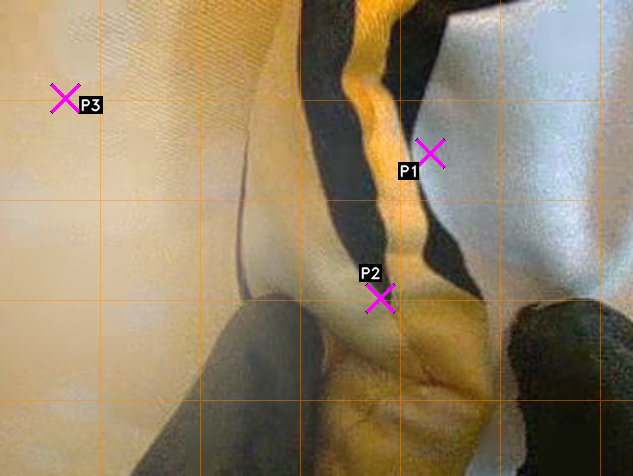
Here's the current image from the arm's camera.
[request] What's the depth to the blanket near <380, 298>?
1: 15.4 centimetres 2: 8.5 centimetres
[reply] 2
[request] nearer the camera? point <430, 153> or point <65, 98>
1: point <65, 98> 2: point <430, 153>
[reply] 2
